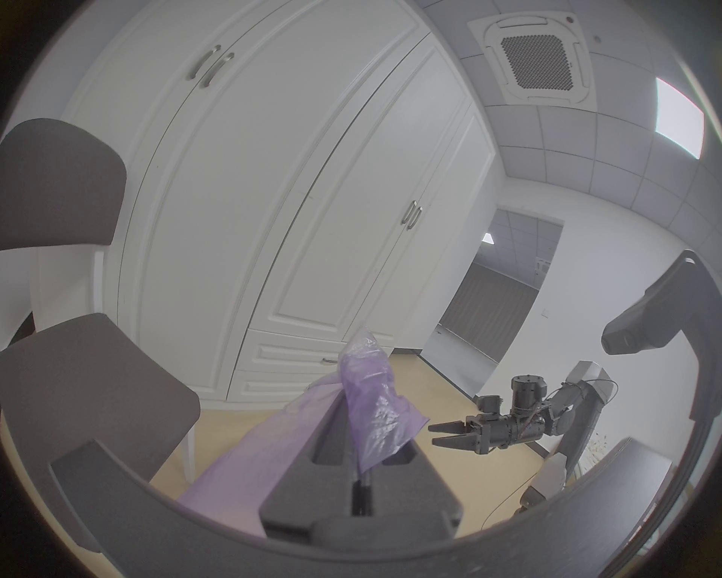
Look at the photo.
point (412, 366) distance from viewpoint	216cm
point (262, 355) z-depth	63cm
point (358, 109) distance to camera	45cm
